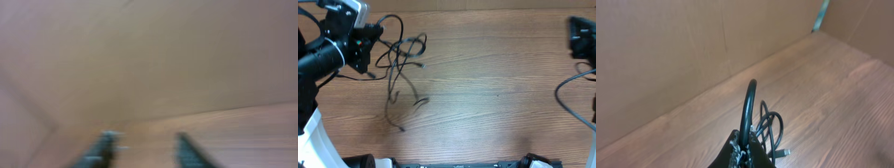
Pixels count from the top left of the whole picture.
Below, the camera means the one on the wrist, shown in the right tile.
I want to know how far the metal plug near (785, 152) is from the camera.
It's 56.0 cm away.
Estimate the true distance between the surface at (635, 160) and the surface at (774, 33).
Looks like 84.5 cm.
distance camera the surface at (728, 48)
That's 68.8 cm.
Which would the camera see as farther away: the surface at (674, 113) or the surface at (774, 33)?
The surface at (774, 33) sits farther back.
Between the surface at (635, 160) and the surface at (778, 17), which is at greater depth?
It would be the surface at (778, 17).
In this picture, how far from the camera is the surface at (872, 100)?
Its depth is about 69.8 cm.
